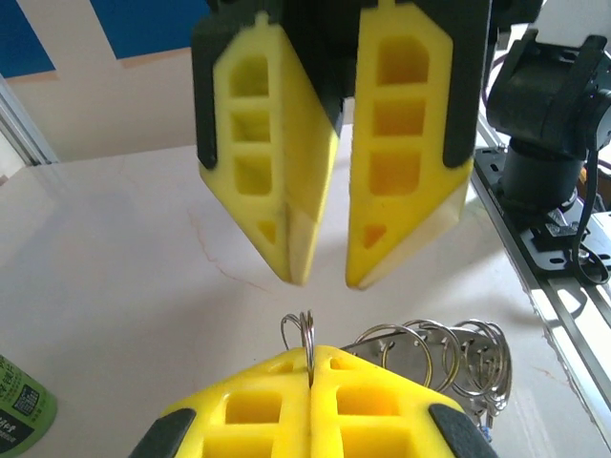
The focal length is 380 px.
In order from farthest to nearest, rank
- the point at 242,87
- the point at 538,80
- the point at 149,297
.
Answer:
the point at 149,297, the point at 538,80, the point at 242,87

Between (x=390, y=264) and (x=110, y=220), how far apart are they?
0.47 meters

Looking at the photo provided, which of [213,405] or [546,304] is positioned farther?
[546,304]

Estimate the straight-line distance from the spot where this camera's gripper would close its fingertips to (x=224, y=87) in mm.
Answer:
74

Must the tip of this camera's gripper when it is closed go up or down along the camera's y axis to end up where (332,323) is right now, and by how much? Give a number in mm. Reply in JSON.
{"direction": "down", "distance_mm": 43}

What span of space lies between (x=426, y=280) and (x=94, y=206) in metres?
0.44

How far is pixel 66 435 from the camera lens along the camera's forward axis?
0.891ft

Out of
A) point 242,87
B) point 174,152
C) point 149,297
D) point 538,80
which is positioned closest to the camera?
point 242,87

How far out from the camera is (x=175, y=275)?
0.38m

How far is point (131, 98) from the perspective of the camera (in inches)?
25.71

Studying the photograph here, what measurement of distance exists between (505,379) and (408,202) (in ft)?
0.65

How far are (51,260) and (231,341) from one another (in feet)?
0.90

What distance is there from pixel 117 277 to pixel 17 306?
105 millimetres

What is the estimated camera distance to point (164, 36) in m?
0.59

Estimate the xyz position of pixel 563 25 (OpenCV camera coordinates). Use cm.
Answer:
(18.9, -14.9, 27.3)

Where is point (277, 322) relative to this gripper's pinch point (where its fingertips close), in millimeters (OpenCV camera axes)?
(-26, 44, 225)

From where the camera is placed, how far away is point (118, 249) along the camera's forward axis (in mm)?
431

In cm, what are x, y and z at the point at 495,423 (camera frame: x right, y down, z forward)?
(11.8, 12.2, 23.2)

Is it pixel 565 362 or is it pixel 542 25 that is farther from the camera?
pixel 542 25

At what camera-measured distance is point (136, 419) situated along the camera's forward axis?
272 mm

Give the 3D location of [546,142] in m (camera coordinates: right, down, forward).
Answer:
(0.190, -0.068, 0.294)

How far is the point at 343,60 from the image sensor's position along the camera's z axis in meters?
0.13

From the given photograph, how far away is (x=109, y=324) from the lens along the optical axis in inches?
13.60

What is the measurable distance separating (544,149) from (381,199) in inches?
11.84

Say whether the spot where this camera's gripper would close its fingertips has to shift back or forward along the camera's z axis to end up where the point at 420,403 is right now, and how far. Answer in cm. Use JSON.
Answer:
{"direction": "back", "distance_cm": 2.8}

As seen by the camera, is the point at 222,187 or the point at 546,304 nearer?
the point at 222,187

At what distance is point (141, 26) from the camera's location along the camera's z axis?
0.58 m
